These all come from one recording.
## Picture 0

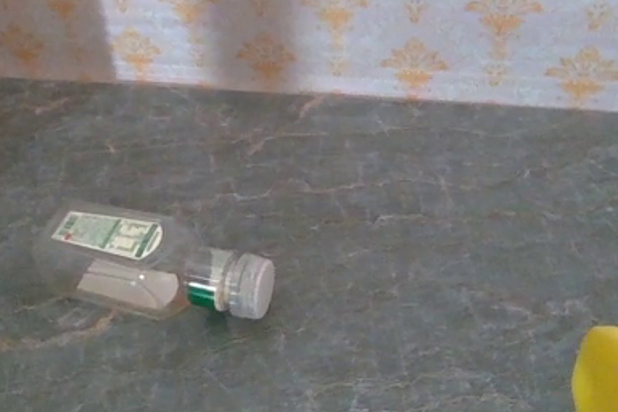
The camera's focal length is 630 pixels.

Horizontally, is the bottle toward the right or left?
left
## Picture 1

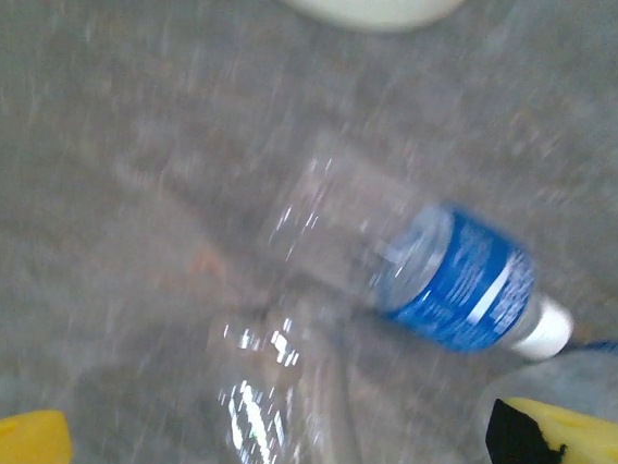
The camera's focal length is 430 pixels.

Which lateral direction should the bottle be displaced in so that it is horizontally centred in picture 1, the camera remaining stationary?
left
